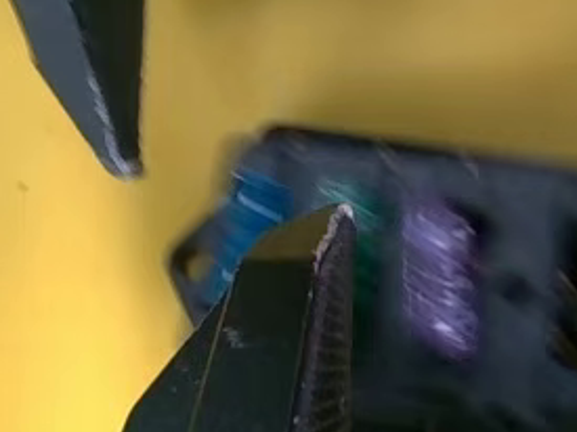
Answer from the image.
[request] how long is the purple fuse located at (437, 231)
(in inches) Roughly is fine.
[reply] 1
[request] Say the depth of the blue fuse located at (259, 204). (in inches) Roughly is fine.
[reply] 5
[request] Measured side to side, is the purple fuse located at (437, 231) larger than 0.9 in? Yes or no?
[reply] no
[request] How far is the purple fuse located at (437, 231) located from the blue fuse located at (259, 204) (inches)? Roughly is fine.
[reply] 1
